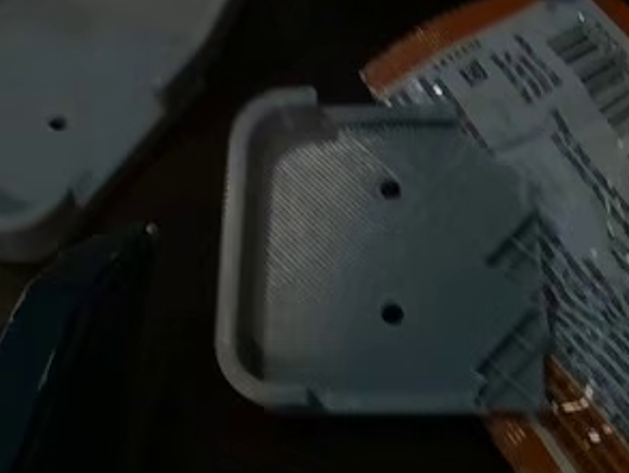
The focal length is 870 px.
**So how far away from us is the spot at (486, 433) in this picture? Answer in m. Answer in a sentence.**
That's 0.128 metres.

**What depth would a depth sensor at the camera report for the spot at (557, 211)? Answer in m. Tell me briefly.**
0.133 metres or so.

**Tell me how far into the scene the spot at (151, 259) sits, measured from the camera. Answer in m. Tell me briefly.**
Roughly 0.106 metres.

**Camera-to-spot at (578, 377) range? Answer in m. Tell me briefly.**
Around 0.123 metres.

